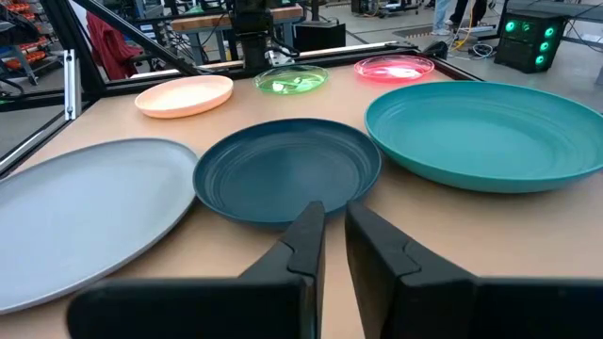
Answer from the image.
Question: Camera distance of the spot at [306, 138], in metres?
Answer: 0.402m or so.

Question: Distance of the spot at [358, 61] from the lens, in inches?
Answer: 27.7in or so.

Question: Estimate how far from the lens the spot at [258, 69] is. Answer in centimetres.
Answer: Roughly 69.6cm.

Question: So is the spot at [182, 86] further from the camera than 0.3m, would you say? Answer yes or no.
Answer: Yes

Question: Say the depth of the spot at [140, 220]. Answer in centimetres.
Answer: I'd estimate 30.8cm.

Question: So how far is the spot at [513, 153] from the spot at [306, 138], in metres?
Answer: My estimate is 0.243m.

